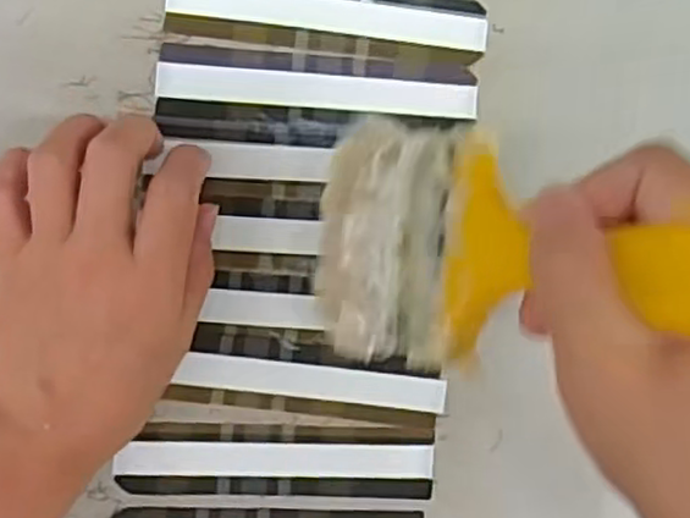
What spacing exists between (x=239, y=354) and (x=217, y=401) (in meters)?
0.022

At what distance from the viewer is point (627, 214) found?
0.785 ft

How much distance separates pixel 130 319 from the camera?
0.975ft

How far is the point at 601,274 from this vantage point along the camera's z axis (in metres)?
0.231

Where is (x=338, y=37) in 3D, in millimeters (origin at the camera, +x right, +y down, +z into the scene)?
(-3, -98, 366)

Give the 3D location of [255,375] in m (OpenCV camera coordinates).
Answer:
(-0.040, 0.051, 0.374)

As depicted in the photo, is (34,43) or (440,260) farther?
(34,43)

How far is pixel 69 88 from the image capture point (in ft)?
1.112

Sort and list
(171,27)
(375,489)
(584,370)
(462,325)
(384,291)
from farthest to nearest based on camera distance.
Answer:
(375,489)
(171,27)
(384,291)
(462,325)
(584,370)

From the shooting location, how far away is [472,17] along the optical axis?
1.250 ft

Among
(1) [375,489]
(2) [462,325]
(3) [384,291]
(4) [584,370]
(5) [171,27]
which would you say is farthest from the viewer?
(1) [375,489]

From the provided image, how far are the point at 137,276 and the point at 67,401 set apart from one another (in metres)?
0.052

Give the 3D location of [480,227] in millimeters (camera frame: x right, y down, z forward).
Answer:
(43, -11, 281)

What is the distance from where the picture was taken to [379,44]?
0.371 m

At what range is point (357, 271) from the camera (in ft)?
1.062

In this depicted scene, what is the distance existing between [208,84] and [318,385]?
0.141m

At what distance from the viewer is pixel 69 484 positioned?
11.99 inches

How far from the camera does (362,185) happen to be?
0.325 meters

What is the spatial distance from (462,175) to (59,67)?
0.571 ft

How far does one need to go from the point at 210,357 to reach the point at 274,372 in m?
0.029

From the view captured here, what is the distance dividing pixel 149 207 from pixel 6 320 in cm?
7.3

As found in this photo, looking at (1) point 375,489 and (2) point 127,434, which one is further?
(1) point 375,489

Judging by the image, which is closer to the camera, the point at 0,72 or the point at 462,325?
the point at 462,325
